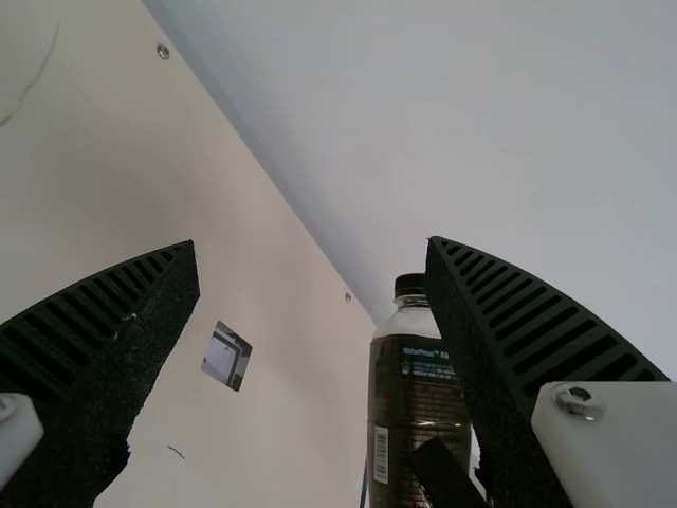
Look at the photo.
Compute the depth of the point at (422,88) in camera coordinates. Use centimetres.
44.9 cm.
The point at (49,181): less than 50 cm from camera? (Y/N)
Y.
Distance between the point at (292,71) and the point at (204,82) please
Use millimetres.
107 mm.
